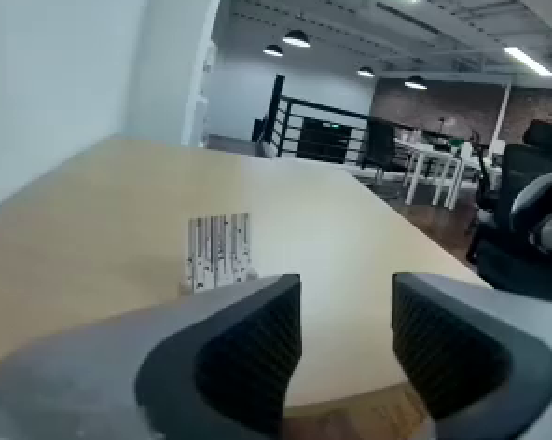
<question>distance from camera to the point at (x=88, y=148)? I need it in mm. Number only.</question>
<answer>857</answer>
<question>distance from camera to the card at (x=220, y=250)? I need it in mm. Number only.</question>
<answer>386</answer>
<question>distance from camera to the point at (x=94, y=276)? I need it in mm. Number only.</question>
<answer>414</answer>
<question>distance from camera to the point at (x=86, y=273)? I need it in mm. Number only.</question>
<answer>417</answer>
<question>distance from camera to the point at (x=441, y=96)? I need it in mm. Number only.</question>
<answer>4115</answer>
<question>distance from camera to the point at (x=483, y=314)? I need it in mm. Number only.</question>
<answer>72</answer>
